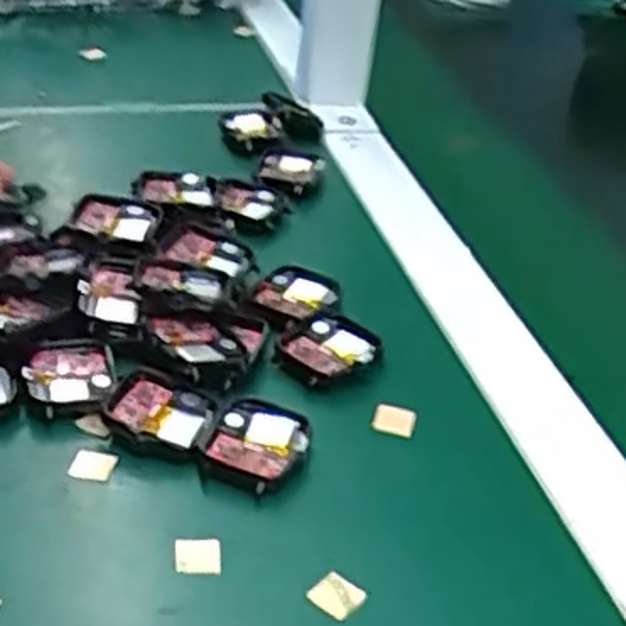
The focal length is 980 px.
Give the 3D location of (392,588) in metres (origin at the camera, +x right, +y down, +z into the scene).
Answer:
(0.028, 0.097, 0.338)

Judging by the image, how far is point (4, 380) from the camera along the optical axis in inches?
15.95

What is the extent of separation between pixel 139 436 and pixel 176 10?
22.02 inches

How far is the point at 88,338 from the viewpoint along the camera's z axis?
427mm

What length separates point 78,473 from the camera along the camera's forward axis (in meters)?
0.373

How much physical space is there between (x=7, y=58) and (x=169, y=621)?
62.9cm

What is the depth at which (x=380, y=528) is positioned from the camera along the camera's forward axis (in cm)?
36.3

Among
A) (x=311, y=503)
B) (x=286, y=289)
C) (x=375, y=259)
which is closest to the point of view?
(x=311, y=503)

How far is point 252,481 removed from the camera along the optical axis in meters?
0.369

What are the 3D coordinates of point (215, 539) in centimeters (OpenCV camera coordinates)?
(-3.6, 8.2, 34.8)

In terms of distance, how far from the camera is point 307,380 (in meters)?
0.427

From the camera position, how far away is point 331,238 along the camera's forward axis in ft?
1.821

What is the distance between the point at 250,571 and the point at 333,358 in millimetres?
125

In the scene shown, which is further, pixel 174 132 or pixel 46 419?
pixel 174 132

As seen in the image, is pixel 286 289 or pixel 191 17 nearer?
pixel 286 289

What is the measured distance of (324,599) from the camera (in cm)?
33.0

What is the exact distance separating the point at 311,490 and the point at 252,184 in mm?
241

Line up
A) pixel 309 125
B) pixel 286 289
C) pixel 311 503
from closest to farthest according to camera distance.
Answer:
pixel 311 503 < pixel 286 289 < pixel 309 125

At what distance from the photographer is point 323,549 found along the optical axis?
0.349m

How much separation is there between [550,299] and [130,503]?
51.8 cm

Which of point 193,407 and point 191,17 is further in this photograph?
point 191,17

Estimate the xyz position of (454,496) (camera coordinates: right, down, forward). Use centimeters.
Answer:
(5.5, 7.2, 37.9)

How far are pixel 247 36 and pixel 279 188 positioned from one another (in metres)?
0.283
